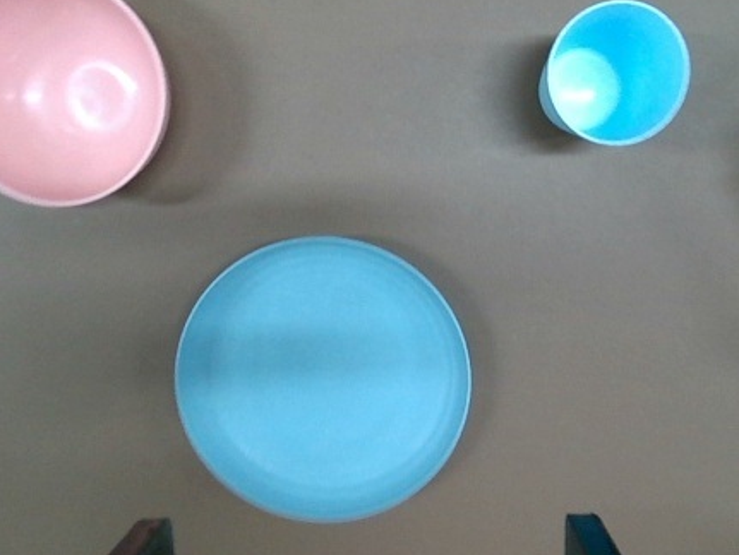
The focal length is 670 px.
Can you tell how far the point at (120, 367) is from the camera? -> Close to 486 millimeters.
Checking: how far is the point at (686, 365) from my camera right now? -> Estimated at 458 millimeters.
Compute the depth of the light blue plate @ (321, 379) in camera coordinates. -> That's 475 millimeters.
